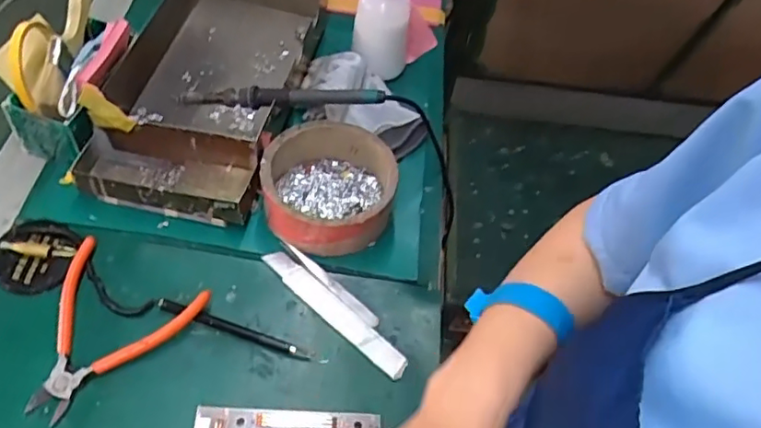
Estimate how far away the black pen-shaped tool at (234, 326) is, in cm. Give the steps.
Opposite edges: (158, 301), (310, 356)
Actual span across the view ≈ 13.4 cm
Span in pixels = √((310 - 158)² + (356 - 301)²) = 162 px
Focal length ≈ 590 px
Depth = focal length · actual span / span in pixels = 590 · 13.4 / 162 = 48.8 cm
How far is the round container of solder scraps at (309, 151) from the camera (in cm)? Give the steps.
Opposite edges: (259, 179), (398, 179)
Actual span across the view ≈ 13.0 cm
Span in pixels = 398 - 259 = 139 px
Depth = focal length · actual span / span in pixels = 590 · 13.0 / 139 = 55.2 cm
